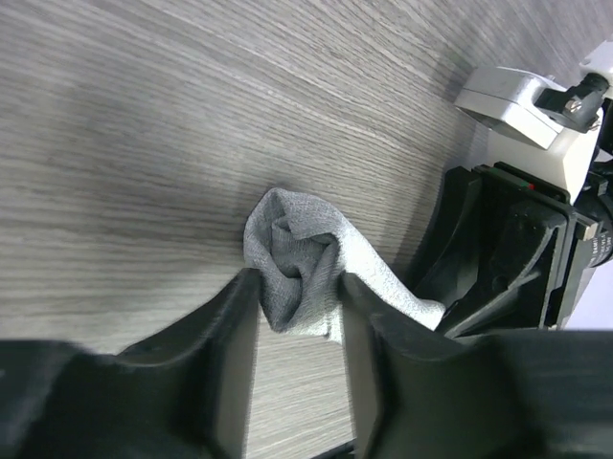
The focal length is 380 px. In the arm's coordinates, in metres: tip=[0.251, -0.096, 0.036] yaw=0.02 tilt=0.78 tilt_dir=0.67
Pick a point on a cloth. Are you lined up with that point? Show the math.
Cloth: pixel (299, 239)
Spot straight below the gripper: (298, 277)
Error right in the image ≈ 0.003 m
Error up in the image ≈ 0.014 m
Image right, in the arm's axes = (cos(yaw), sin(yaw)) = (cos(0.02), sin(0.02)) = (1.000, 0.020)
Image up, in the arm's axes = (-sin(yaw), cos(yaw)) = (-0.020, 1.000)
Move = error right · image right + error up · image up = 0.003 · (1.000, 0.020) + 0.014 · (-0.020, 1.000) = (0.003, 0.014) m
Goal = tip + move = (0.251, -0.096) + (0.003, 0.014) = (0.254, -0.082) m
Length of the move = √(0.003² + 0.014²) = 0.014 m
Lined up (within 0.02 m)? 0.014 < 0.02, so yes
